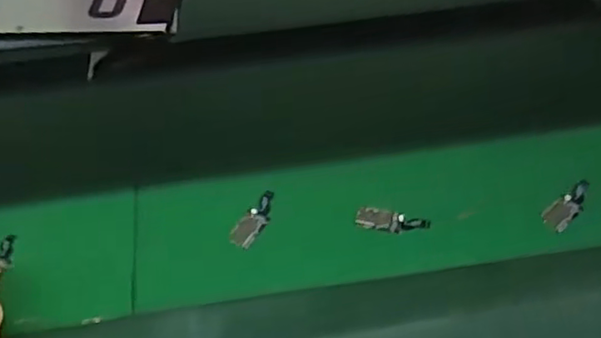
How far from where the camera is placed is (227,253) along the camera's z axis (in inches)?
19.98

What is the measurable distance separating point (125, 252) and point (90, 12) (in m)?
0.371

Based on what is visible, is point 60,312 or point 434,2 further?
point 434,2

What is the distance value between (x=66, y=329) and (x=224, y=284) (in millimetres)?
118

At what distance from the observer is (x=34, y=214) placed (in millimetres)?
569

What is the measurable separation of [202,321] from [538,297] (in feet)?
0.808

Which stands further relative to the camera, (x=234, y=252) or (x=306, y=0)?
(x=306, y=0)

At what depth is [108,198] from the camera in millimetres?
582

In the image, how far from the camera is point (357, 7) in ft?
2.683

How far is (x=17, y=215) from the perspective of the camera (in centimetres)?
57.0

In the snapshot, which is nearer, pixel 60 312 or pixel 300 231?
pixel 60 312

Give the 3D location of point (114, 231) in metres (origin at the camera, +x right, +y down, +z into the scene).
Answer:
(-0.158, 0.053, 0.538)

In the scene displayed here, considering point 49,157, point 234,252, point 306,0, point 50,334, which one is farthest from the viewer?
point 306,0

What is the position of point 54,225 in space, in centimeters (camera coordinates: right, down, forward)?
(-21.5, 4.9, 55.3)

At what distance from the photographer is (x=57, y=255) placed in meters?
0.515

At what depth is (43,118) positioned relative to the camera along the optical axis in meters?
0.665

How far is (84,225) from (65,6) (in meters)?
0.340

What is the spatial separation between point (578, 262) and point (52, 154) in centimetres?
50.8

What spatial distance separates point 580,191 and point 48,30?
1.956ft

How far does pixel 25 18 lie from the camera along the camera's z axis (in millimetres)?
755

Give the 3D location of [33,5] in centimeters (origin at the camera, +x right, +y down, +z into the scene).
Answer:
(-32.4, -19.9, 77.1)

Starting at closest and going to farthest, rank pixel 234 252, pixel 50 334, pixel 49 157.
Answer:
pixel 50 334 < pixel 234 252 < pixel 49 157

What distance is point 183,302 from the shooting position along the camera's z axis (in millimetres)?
476
